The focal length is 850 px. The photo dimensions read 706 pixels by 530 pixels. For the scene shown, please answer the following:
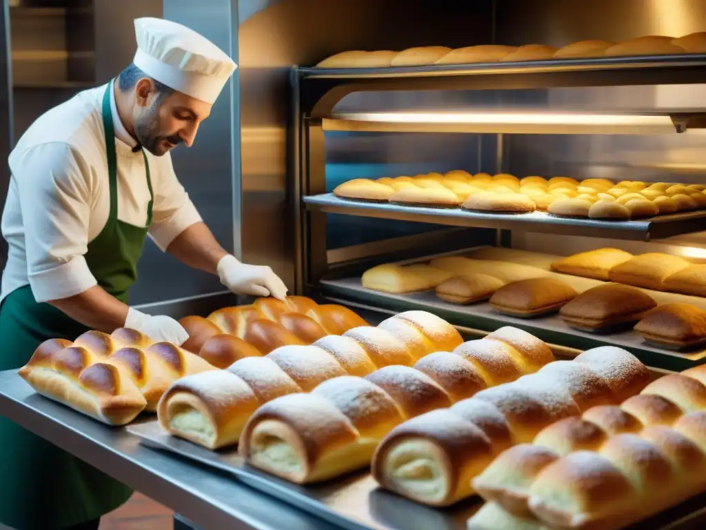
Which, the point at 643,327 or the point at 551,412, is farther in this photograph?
the point at 643,327

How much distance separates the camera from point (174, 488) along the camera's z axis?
1495mm

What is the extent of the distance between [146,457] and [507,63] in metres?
1.33

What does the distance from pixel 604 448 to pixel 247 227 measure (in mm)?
1751

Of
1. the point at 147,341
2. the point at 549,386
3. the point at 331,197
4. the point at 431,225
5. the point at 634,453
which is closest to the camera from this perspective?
the point at 634,453

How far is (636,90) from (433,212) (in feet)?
3.47

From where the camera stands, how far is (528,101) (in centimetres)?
337

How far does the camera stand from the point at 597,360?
173cm

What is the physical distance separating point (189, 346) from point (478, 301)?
91 cm

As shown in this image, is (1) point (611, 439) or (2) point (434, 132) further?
(2) point (434, 132)

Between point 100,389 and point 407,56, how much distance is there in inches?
57.8

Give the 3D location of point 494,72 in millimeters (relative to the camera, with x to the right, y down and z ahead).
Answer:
(372, -504, 2230)

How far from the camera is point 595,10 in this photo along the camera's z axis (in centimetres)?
307

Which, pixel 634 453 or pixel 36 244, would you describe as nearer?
pixel 634 453

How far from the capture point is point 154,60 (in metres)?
2.35

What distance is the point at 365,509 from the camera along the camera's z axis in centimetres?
135

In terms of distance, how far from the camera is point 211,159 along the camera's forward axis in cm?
299

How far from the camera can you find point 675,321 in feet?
6.79

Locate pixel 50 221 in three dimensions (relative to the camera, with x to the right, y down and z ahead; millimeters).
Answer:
(-801, -114, 2254)

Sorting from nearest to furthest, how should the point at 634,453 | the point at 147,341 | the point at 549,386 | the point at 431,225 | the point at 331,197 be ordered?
the point at 634,453, the point at 549,386, the point at 147,341, the point at 331,197, the point at 431,225

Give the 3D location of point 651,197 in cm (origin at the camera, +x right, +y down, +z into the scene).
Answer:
(84, -19, 240)

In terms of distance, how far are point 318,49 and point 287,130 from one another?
311mm

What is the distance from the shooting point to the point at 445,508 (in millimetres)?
1352
